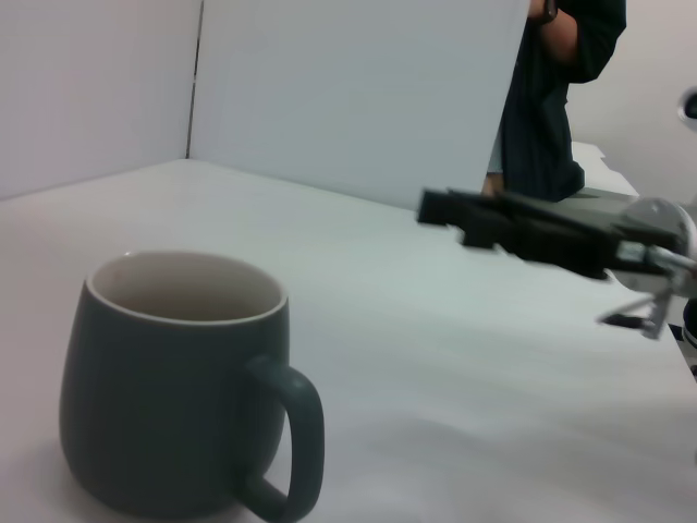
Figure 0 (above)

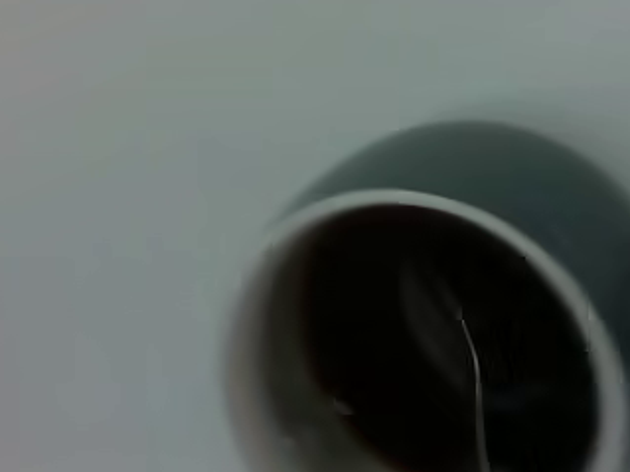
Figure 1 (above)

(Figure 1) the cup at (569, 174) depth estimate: 0.29 m
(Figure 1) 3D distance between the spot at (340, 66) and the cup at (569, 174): 0.06 m
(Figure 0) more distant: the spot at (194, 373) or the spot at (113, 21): the spot at (113, 21)
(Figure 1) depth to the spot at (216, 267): 0.33 m
